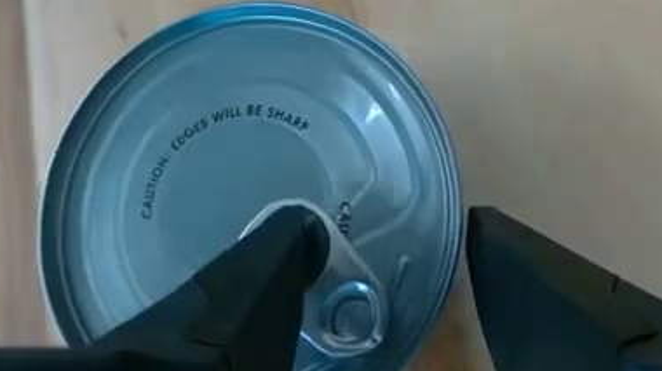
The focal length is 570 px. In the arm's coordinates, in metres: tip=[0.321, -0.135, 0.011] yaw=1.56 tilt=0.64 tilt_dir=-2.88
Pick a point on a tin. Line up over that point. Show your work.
Tin: at (246, 211)
Going straight down, the gripper lands at: (393, 236)
Gap right in the image ~ -0.029 m
Gap up in the image ~ 0.006 m
Image right, in the arm's axes = (cos(yaw), sin(yaw)) = (cos(1.56), sin(1.56)) = (0.011, 1.000)
Image up, in the arm's axes = (-sin(yaw), cos(yaw)) = (-1.000, 0.011)
Move = gap right * image right + gap up * image up = -0.029 * (0.011, 1.000) + 0.006 * (-1.000, 0.011) = (-0.006, -0.029) m
Goal = tip + move = (0.321, -0.135) + (-0.006, -0.029) = (0.315, -0.164) m
Distance to move = sqrt((-0.006)**2 + (-0.029)**2) = 0.030 m
Already lined up (within 0.02 m)? 0.030 >= 0.02, so no
